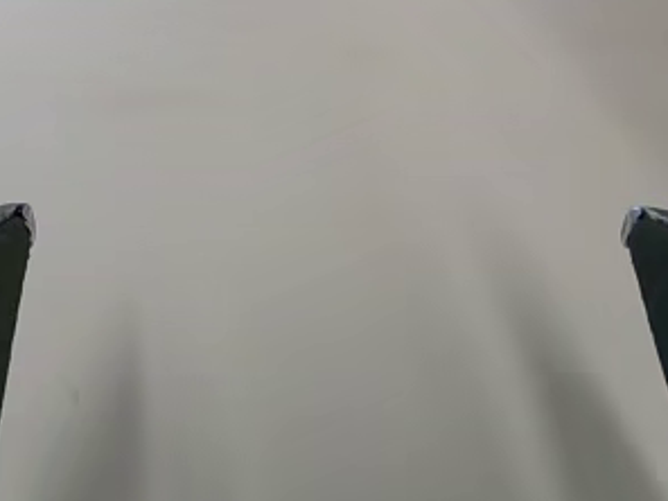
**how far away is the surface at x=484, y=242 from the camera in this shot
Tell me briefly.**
From the viewpoint of this photo, the surface at x=484, y=242 is 173 mm away.

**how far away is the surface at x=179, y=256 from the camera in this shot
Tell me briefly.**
From the viewpoint of this photo, the surface at x=179, y=256 is 169 mm away.

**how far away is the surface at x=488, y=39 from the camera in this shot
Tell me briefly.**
From the viewpoint of this photo, the surface at x=488, y=39 is 221 mm away.

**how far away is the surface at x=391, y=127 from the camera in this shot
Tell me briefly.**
From the viewpoint of this photo, the surface at x=391, y=127 is 197 mm away.

